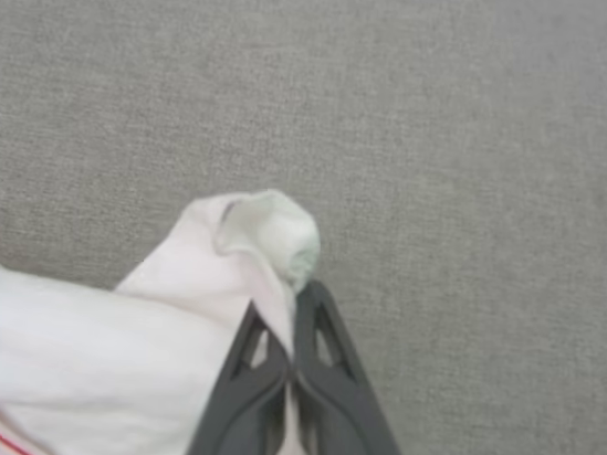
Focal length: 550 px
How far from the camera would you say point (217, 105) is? 24.5 cm.
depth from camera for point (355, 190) 23.4 cm.
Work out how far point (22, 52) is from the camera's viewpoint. 24.8 cm.
